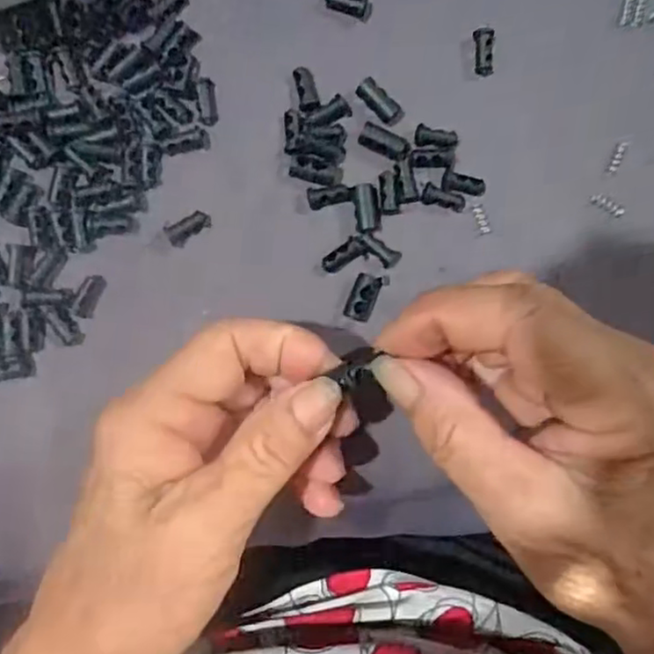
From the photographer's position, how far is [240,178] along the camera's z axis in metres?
0.26

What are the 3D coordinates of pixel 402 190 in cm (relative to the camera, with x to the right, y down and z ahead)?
(3.0, -5.4, 25.5)

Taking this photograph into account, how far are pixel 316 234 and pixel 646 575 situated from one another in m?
0.16

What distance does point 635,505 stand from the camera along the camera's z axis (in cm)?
16.3

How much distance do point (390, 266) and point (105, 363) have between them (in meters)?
0.12

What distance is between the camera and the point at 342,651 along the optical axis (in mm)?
276

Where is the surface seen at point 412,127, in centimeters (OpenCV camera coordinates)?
(3.4, -8.0, 26.0)

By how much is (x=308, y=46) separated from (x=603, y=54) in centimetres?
12.1

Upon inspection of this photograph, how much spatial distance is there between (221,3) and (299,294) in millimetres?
117

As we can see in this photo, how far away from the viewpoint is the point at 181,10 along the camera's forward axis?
250mm

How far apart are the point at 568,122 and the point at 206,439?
7.55 inches

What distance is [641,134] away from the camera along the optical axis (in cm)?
26.4

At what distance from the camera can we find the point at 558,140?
10.39 inches

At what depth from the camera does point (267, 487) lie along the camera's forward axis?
18.7 cm

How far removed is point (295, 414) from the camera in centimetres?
19.4

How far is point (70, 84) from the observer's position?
0.809 feet

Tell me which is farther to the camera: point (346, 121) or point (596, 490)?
point (346, 121)

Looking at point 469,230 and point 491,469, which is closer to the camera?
point 491,469

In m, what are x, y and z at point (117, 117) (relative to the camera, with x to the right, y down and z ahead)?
(-0.080, -0.080, 0.247)

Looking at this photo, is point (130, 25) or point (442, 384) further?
point (130, 25)
